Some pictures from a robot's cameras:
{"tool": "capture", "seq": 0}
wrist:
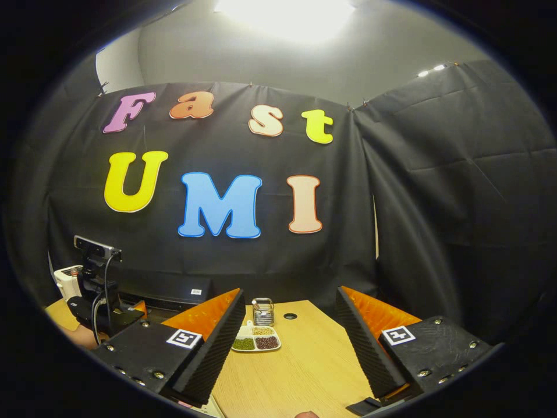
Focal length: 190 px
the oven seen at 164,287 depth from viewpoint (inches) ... 16.8
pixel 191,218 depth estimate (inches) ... 26.5
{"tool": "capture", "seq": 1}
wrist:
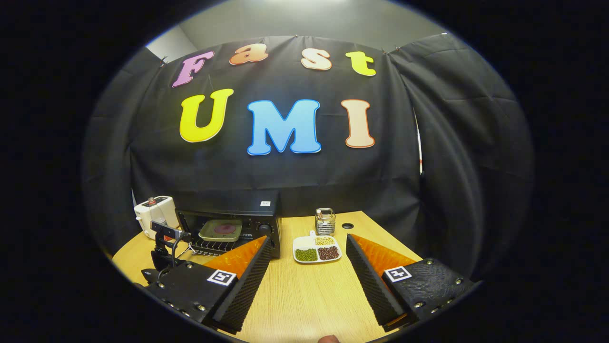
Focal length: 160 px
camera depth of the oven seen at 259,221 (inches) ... 14.6
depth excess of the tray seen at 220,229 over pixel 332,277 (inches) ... 3.9
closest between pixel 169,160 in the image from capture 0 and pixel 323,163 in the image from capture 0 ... pixel 169,160 in the image from capture 0
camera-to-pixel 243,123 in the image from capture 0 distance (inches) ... 32.6
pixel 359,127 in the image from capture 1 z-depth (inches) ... 27.6
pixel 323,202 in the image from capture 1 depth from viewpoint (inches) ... 27.9
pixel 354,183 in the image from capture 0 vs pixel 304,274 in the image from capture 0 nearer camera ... pixel 304,274 in the image from capture 0
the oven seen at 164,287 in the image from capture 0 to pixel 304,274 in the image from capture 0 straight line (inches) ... 22.7
